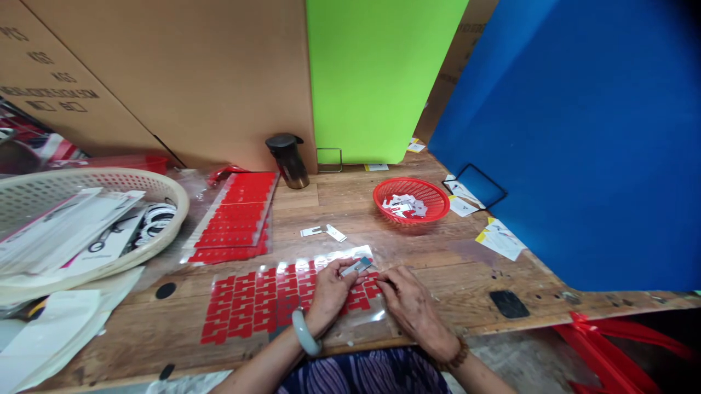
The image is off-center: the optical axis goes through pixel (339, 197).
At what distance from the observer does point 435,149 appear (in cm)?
60.3

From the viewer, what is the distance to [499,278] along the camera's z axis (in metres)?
0.333

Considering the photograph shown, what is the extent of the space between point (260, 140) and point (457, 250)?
59.3 centimetres

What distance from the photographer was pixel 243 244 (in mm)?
383

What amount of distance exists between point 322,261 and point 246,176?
16.64 inches

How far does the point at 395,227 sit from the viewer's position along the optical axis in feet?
1.367

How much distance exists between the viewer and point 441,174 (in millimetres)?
566

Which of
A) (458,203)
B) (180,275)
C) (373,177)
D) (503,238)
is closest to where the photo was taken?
(180,275)

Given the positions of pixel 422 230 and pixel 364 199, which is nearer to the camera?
pixel 422 230

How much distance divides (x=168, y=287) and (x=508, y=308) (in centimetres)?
63.1

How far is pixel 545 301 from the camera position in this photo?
304 mm

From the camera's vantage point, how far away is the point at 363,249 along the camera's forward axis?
0.371 metres

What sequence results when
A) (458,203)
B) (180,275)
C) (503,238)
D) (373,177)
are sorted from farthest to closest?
1. (373,177)
2. (458,203)
3. (503,238)
4. (180,275)

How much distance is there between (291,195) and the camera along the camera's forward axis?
503 mm

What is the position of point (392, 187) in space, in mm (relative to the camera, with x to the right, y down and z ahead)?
(142, -36, 457)

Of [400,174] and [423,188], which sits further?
[400,174]

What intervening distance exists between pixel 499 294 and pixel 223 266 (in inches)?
21.26

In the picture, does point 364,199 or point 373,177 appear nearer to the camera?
point 364,199

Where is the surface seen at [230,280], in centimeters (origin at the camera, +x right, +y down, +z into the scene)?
(-21.4, 21.8, 34.0)

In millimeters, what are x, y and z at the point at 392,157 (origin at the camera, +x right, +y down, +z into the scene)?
(171, -169, 546)

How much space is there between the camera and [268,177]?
0.550 meters

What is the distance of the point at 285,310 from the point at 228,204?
14.02 inches

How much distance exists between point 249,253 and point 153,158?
17.80 inches
